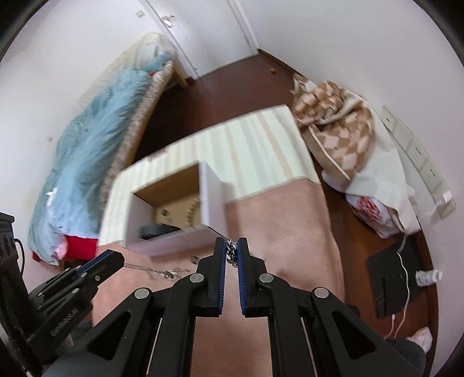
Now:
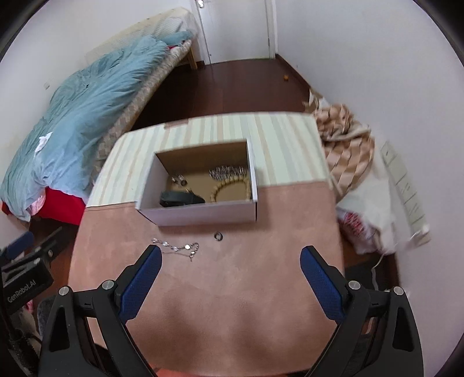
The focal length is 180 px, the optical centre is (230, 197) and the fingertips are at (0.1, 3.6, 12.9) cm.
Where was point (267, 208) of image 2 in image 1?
[238, 224]
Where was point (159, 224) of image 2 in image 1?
[149, 255]
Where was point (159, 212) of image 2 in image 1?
[140, 246]
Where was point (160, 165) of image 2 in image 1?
[141, 202]
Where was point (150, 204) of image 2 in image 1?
[133, 239]
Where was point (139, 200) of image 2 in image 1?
[123, 238]
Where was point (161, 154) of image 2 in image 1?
[138, 193]
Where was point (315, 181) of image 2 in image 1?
[290, 182]
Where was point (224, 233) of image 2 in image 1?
[199, 255]
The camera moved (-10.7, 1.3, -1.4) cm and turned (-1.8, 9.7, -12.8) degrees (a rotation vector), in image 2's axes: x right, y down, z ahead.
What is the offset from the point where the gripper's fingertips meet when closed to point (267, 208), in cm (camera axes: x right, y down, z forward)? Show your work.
Match in image 1: (238, 224)
Lens distortion: small
With the camera's turn undone = (238, 224) rotated by (1.8, -9.7, 12.8) degrees = (202, 216)
Shift in x = 202 - 267 = -65 px
Pixels from centre = 202 - 230 = -28 px
Depth = (focal length · move right - pixels from centre · move ahead) / shift = (180 · (-10.7) - (-28) · (-1.4)) / (-65) = (-1926 - 39.2) / (-65) = -1965.2 / (-65) = 30.2 cm
Right of the camera = (x - centre x) · depth / focal length = (267 - 230) · 30.2 / 180 = 6.2 cm
Down from the camera = (y - centre y) · depth / focal length = (208 - 197) · 30.2 / 180 = 1.8 cm
From the fingertips = (right, down, depth) - fingertips = (6.2, 1.8, 30.2) - (0.1, 3.6, 12.9) = (6.1, -1.8, 17.3) cm
Between the fingers? no
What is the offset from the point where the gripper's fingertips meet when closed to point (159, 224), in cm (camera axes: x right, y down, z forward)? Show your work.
Match in image 1: (149, 255)
Lens distortion: too large to triangulate
Estimated depth ≈ 30.2 cm
Right of the camera ≈ -12.7 cm
Down from the camera ≈ 4.9 cm
From the fingertips = (right, down, depth) - fingertips = (-12.7, 4.9, 30.2) - (0.1, 3.6, 12.9) = (-12.8, 1.3, 17.3) cm
Between the fingers? no
